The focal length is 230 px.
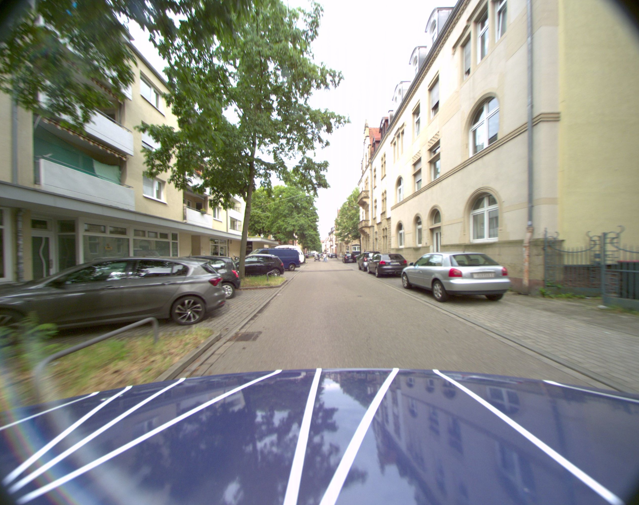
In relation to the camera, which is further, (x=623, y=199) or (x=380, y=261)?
(x=380, y=261)

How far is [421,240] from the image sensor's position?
1564 cm

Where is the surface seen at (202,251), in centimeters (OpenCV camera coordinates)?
(-967, -11, 1877)

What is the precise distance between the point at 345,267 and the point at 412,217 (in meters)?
9.01

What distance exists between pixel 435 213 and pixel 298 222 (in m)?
20.3

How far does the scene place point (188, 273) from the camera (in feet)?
16.7

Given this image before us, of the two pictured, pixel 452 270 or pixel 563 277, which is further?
pixel 563 277

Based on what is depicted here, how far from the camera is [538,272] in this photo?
6.73 meters

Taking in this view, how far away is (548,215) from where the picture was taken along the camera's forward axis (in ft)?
21.8

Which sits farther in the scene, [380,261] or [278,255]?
[278,255]

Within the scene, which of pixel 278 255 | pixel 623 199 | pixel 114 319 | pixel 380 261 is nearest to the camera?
pixel 114 319

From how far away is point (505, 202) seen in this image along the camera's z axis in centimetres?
799

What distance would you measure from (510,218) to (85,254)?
54.2 ft

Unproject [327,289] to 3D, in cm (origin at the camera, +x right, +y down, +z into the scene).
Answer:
(35, 163, 1001)

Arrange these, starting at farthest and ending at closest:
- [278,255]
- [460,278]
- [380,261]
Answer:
[278,255], [380,261], [460,278]

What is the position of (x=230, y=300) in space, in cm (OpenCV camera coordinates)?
(-300, 163, 769)

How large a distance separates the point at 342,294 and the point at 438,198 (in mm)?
8152

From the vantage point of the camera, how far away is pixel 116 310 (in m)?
4.29

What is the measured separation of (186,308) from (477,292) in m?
6.89

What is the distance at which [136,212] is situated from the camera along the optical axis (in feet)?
39.6

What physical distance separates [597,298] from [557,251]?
1623 millimetres

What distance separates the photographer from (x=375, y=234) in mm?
26815

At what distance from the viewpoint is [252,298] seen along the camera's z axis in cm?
862
